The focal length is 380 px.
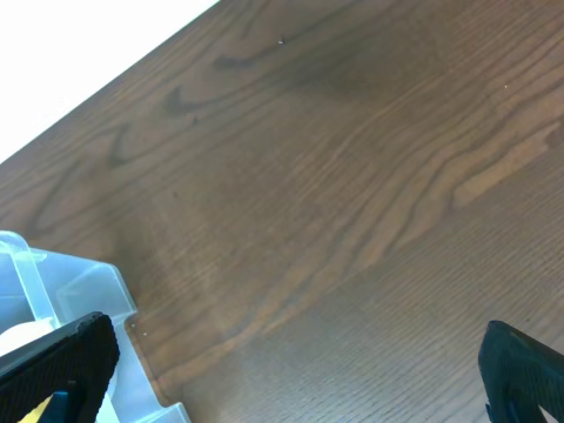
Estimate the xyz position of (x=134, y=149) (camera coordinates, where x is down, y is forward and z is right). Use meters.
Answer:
(-0.071, 0.445, -0.170)

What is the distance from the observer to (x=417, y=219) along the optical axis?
1.176ft

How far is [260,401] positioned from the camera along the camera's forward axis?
1.201 ft

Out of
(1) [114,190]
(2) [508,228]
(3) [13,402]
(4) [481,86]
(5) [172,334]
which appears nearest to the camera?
(3) [13,402]

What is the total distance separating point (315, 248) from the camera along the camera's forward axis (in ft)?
1.237

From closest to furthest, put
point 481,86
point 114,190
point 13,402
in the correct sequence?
point 13,402
point 481,86
point 114,190

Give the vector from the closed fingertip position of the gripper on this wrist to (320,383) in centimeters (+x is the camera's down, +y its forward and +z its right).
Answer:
(12.7, 26.1, 3.3)

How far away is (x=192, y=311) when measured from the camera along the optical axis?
39.7 cm

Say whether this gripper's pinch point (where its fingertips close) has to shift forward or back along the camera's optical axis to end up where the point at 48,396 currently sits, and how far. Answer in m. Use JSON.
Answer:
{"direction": "back", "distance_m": 0.018}

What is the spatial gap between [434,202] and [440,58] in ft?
0.488

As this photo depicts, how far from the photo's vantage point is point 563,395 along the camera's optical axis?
6.3cm

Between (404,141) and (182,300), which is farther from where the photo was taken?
(182,300)

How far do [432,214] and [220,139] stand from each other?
0.770ft

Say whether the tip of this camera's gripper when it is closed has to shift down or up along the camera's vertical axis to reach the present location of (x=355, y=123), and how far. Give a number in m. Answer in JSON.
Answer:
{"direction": "up", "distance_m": 0.124}

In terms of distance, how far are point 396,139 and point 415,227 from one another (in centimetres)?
8.9

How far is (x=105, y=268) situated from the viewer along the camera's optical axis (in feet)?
1.350

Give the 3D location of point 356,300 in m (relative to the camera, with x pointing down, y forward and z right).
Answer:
(0.084, 0.360, 0.071)

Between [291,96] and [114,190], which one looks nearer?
[291,96]

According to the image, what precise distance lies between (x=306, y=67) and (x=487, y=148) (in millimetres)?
202

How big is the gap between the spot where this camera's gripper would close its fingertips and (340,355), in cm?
28.4

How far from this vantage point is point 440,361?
0.335 metres

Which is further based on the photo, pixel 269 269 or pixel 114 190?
pixel 114 190

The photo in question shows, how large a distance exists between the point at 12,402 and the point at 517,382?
0.096 meters

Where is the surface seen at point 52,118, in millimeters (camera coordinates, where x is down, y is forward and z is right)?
(-114, 467, -279)

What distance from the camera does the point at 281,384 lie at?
0.364m

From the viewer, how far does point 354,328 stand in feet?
1.169

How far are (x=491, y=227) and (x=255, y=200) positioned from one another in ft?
0.749
